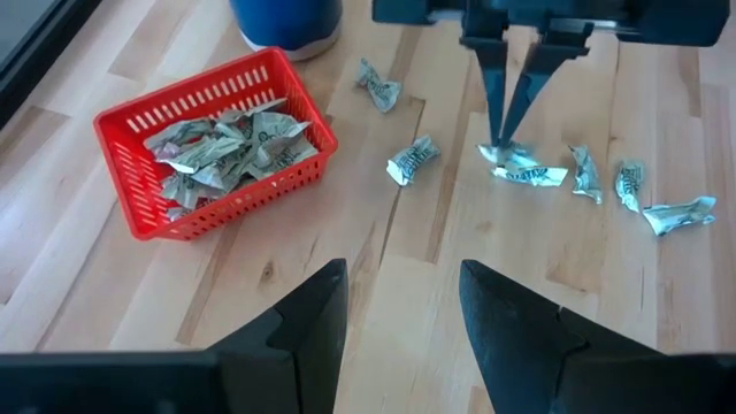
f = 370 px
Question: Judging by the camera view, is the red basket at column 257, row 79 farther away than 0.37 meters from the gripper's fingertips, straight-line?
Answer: no

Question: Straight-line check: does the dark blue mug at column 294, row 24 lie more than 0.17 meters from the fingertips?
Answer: yes

